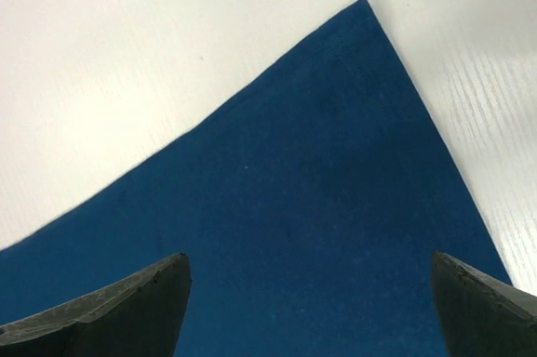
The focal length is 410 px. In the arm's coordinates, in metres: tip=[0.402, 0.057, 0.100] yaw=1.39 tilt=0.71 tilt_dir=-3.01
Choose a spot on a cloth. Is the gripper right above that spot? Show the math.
Cloth: pixel (307, 198)
Where the gripper would land: (347, 222)
Gap right in the picture ≈ -0.023 m
Gap up in the picture ≈ 0.013 m
Picture right, in the arm's axes = (cos(yaw), sin(yaw)) = (cos(1.39), sin(1.39)) = (0.180, 0.984)
Picture up, in the arm's axes = (-sin(yaw), cos(yaw)) = (-0.984, 0.180)
Move = gap right × picture right + gap up × picture up = -0.023 × (0.180, 0.984) + 0.013 × (-0.984, 0.180) = (-0.017, -0.020) m
New position = tip + move = (0.402, 0.057) + (-0.017, -0.020) = (0.385, 0.037) m
Distance to move = √((-0.017)² + (-0.020)²) = 0.026 m
Lined up (within 0.02 m)? 0.026 ≥ 0.02, so no
